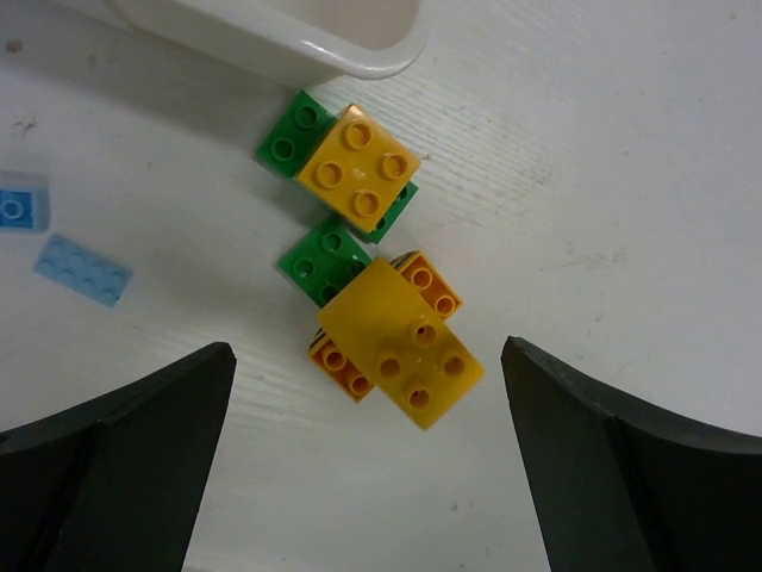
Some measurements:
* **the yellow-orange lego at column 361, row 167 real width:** 31 millimeters
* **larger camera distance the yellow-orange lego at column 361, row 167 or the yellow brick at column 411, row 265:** the yellow brick
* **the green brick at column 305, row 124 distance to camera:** 186 millimeters
